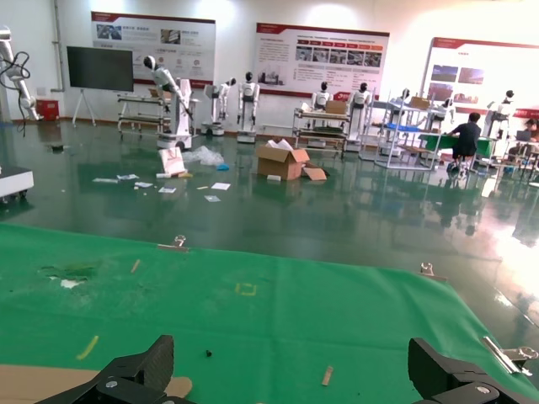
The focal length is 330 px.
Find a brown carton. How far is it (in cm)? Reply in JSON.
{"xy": [275, 162], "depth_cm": 420.1}
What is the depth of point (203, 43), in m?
6.846
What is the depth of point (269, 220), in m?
3.101
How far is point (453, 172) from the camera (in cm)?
620.3
